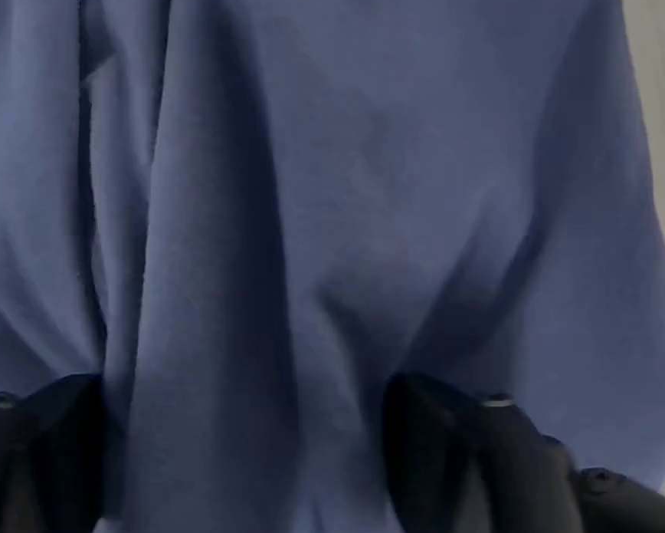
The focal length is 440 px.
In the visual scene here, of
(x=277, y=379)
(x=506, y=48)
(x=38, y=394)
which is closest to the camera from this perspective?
(x=38, y=394)

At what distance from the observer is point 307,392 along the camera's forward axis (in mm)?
140

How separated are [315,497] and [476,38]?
0.189m

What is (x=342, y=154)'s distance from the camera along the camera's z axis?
0.443 feet

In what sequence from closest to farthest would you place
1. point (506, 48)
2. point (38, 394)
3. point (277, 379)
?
point (38, 394) → point (277, 379) → point (506, 48)

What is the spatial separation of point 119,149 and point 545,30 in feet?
0.632

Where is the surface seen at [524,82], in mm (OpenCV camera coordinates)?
(86, -74, 167)

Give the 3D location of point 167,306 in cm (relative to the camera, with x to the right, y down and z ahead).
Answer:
(-4.7, 1.3, 11.9)

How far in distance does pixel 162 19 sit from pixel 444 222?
0.121 meters

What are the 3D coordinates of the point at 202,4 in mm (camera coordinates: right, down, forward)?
(-40, -85, 119)

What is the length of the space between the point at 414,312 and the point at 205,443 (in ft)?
0.261

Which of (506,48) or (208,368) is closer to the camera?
(208,368)

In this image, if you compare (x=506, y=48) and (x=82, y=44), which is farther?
(x=506, y=48)

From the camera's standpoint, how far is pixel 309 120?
130mm

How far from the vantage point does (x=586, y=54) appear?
0.555ft

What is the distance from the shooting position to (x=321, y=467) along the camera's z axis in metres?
0.145

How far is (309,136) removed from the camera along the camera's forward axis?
13.1 cm

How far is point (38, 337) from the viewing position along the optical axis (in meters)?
0.123

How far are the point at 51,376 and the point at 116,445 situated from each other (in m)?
0.033

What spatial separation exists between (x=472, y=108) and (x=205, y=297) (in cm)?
12.0

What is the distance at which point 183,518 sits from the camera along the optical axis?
0.398 ft

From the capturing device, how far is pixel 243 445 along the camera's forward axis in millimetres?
131
